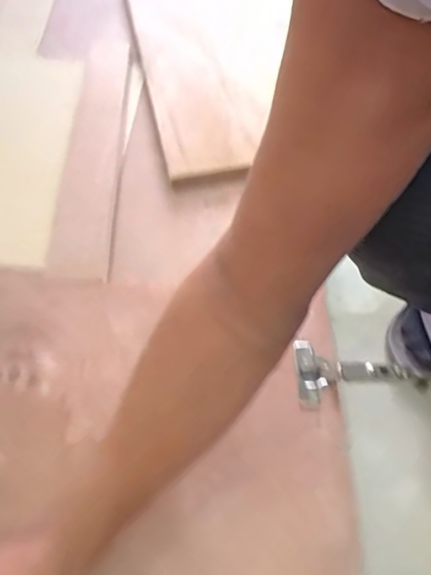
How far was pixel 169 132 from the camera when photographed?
0.57m

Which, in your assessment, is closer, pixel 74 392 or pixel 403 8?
pixel 403 8

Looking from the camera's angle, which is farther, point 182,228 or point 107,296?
point 182,228

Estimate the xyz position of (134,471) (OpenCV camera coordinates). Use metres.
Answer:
(-0.057, 0.130, 0.296)

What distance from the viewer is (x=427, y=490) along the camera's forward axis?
0.48m

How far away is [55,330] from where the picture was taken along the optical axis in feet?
1.42

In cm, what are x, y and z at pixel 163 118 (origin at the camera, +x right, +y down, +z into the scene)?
(-7.3, -23.9, 59.3)

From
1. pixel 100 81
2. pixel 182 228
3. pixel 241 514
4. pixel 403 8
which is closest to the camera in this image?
pixel 403 8

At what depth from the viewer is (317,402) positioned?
39.7cm

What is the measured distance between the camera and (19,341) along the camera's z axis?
42.2cm

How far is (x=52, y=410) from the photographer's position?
1.285ft

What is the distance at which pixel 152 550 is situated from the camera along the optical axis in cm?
33.0

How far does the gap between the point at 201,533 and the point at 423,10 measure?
37.3cm

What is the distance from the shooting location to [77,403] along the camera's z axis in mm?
396

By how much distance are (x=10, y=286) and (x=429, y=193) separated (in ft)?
1.33

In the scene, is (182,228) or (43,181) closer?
(182,228)

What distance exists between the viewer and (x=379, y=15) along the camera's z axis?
17.3 cm

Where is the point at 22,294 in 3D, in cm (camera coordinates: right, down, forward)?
(-20.5, 0.8, 44.4)

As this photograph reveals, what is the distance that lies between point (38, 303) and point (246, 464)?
0.27m

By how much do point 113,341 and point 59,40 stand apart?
1.802 feet

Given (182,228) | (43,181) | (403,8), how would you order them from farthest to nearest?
(43,181) > (182,228) > (403,8)

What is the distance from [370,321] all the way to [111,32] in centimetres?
79.3

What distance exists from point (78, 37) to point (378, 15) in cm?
74.9
